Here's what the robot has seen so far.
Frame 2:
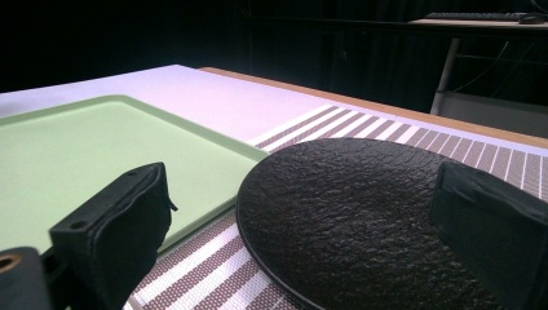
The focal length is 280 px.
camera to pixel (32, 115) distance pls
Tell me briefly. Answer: Around 40.8 cm.
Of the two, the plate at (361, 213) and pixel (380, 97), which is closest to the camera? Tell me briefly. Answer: The plate at (361, 213) is nearer.
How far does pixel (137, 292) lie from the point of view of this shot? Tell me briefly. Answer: It's 16.6 cm away.
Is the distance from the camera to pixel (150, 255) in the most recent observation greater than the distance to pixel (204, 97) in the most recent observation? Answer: no
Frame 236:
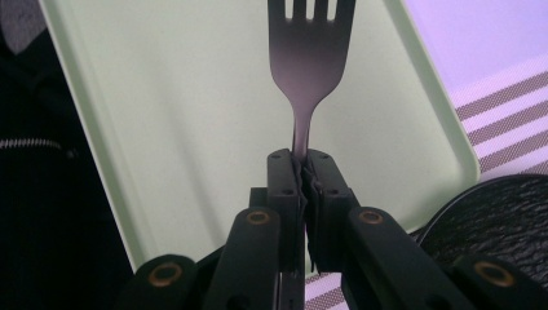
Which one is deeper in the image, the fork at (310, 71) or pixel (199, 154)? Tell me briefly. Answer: My answer is pixel (199, 154).
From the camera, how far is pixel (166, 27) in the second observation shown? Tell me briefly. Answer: The camera is 23.0 cm from pixel (166, 27) in the second observation shown.
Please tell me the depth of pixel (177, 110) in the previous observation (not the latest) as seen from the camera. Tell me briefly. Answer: The camera is 44.7 cm from pixel (177, 110) in the previous observation (not the latest).
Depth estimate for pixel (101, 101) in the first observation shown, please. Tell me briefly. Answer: 46.8 cm, roughly.
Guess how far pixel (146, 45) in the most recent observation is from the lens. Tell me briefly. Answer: Looks like 22.8 cm.
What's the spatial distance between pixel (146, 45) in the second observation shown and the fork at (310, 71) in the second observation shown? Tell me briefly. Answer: About 18.5 cm.
